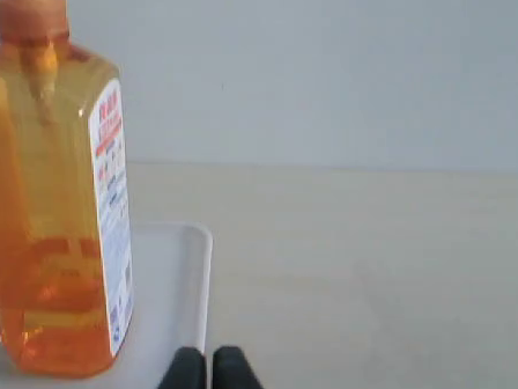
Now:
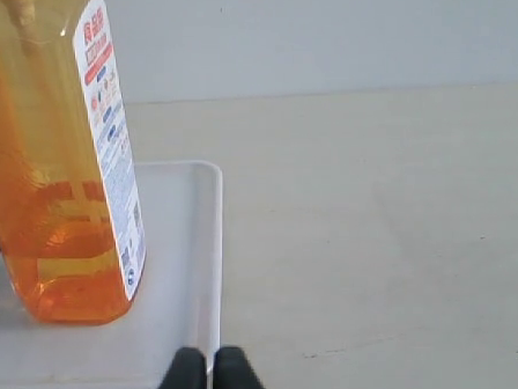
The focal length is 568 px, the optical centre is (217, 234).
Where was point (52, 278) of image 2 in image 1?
[38, 329]
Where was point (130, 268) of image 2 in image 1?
[116, 324]
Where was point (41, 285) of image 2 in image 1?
[26, 335]
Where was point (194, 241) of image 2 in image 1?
[179, 301]
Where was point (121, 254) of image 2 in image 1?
[110, 311]
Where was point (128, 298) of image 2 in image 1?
[112, 354]
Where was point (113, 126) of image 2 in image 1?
[115, 193]
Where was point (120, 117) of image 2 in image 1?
[122, 184]
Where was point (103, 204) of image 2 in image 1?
[98, 263]
